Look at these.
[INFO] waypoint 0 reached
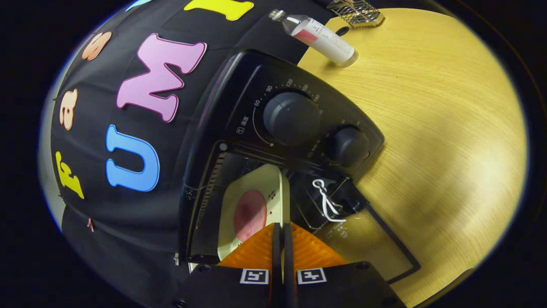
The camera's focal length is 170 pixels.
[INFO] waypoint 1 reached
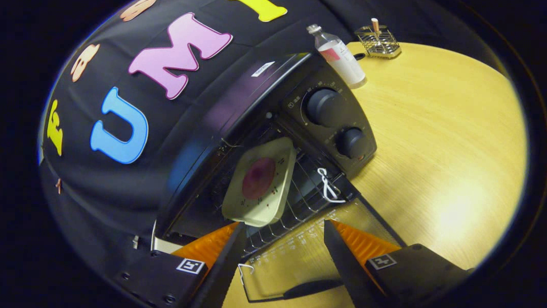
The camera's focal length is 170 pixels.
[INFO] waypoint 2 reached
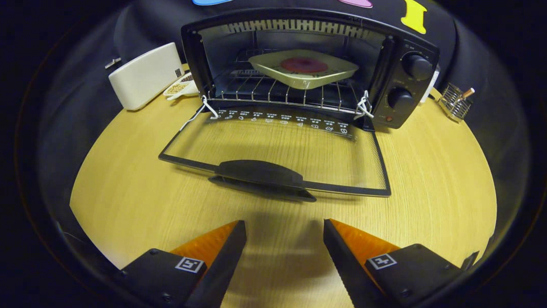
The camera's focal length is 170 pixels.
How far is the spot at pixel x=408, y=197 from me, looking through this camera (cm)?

16.7 centimeters

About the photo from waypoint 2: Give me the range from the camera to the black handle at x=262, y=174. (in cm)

15.3 centimeters

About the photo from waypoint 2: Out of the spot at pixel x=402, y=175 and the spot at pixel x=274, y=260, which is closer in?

The spot at pixel x=274, y=260

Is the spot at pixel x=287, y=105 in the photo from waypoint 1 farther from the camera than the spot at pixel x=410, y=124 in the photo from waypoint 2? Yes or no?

No

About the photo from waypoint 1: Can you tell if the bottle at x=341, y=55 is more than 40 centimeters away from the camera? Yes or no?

No

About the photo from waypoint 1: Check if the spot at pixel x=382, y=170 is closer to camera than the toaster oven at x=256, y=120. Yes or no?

No

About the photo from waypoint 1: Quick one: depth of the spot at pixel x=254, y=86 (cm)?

14.4 centimeters

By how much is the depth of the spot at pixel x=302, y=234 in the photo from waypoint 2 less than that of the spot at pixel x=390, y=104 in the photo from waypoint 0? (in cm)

2.8 centimeters

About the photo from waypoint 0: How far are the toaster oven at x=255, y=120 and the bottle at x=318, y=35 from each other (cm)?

25.7 centimeters

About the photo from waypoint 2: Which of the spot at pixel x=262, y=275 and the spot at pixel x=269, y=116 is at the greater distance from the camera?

The spot at pixel x=269, y=116

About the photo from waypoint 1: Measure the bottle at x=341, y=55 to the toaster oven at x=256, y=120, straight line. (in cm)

29.1 centimeters

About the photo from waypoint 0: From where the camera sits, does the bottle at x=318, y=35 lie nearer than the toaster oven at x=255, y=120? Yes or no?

No

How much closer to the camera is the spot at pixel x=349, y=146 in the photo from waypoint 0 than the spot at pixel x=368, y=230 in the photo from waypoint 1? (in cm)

4.8 centimeters

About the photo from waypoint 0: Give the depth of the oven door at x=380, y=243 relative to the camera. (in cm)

14.1 centimeters

